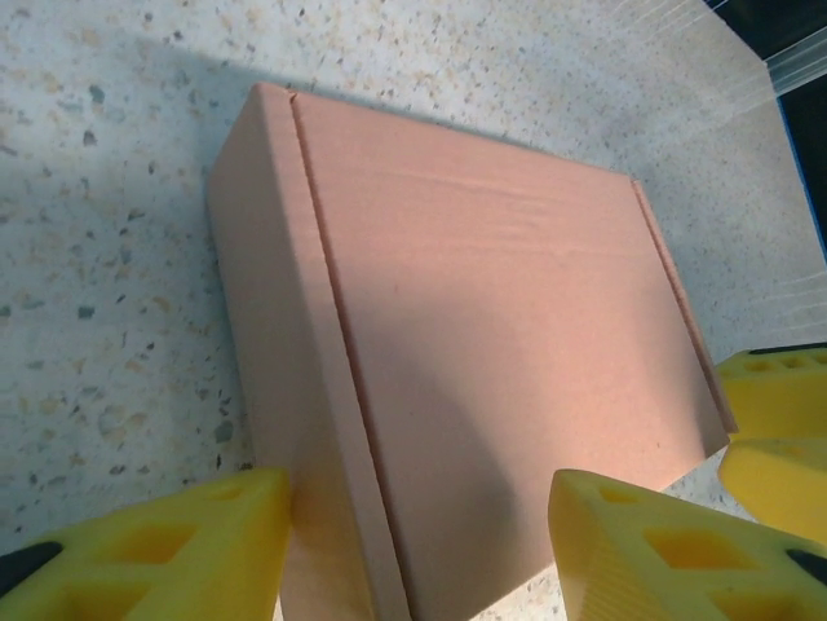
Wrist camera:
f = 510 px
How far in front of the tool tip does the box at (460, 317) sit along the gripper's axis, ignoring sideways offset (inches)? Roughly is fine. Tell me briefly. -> 1 inch more.
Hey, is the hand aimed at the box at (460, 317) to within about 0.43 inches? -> No.
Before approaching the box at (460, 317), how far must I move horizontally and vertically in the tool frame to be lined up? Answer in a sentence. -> The gripper should go 0.3 inches right and 0.9 inches up.
